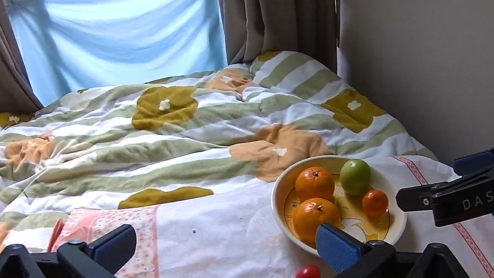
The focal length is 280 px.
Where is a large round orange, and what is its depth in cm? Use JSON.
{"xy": [312, 213], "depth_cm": 33.1}
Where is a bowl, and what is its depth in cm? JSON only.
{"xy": [387, 228], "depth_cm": 34.7}
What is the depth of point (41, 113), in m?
1.242
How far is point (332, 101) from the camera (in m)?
1.003
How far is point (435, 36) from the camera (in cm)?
71.9
